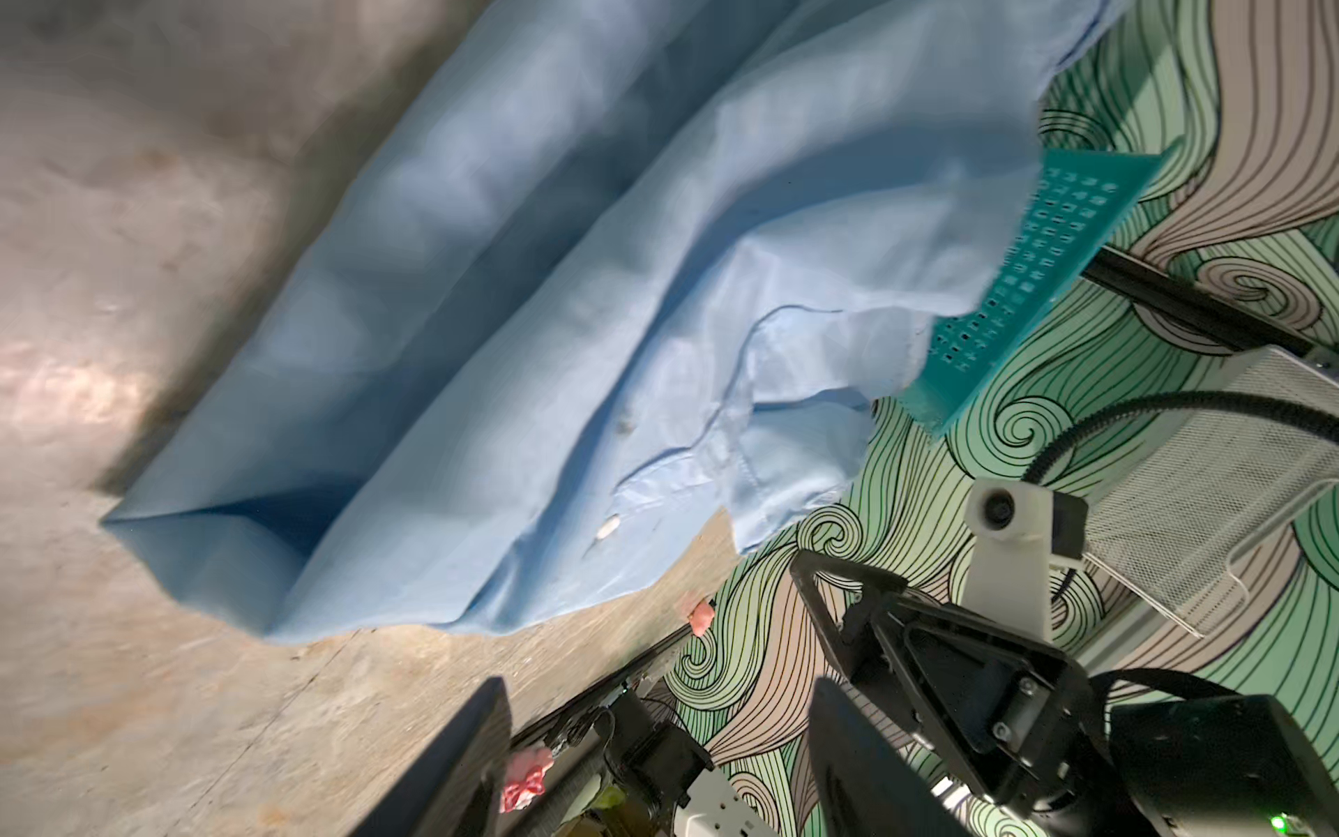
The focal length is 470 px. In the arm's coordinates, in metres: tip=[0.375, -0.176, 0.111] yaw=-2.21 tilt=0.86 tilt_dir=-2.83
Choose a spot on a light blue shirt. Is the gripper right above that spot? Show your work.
Light blue shirt: pixel (662, 228)
Going straight down, the gripper lands at: (514, 523)
Offset right in the picture ≈ 0.051 m
Offset up in the picture ≈ 0.053 m
Picture right, in the arm's axes = (cos(yaw), sin(yaw)) = (cos(-2.21), sin(-2.21)) = (-0.597, -0.803)
Picture up, in the arm's axes = (-sin(yaw), cos(yaw)) = (0.803, -0.597)
Move = offset right × picture right + offset up × picture up = 0.051 × (-0.597, -0.803) + 0.053 × (0.803, -0.597) = (0.012, -0.073) m
Target = tip + move = (0.375, -0.176) + (0.012, -0.073) = (0.387, -0.249) m
Distance to move = √(0.012² + (-0.073)²) = 0.074 m
Lined up (within 0.02 m)? 0.074 ≥ 0.02, so no
